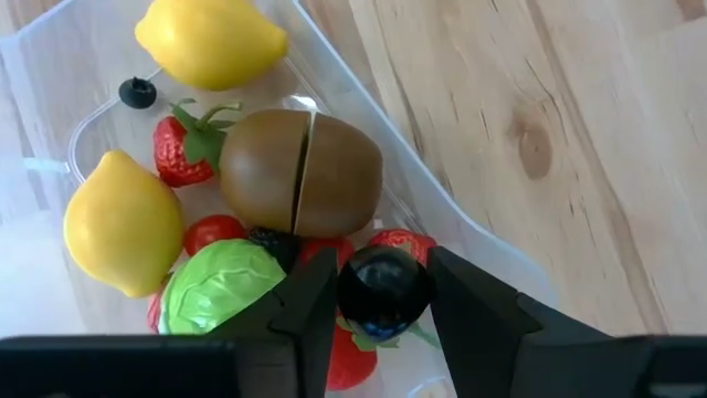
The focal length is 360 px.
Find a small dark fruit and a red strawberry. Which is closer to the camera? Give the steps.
Small dark fruit: pixel (136, 92), depth ≈ 16.5 cm
Red strawberry: pixel (351, 363), depth ≈ 13.9 cm
Comparison: 13.9 < 16.5
Answer: red strawberry
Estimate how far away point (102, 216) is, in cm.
13.6
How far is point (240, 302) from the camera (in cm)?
11.5
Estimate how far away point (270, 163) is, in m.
0.13
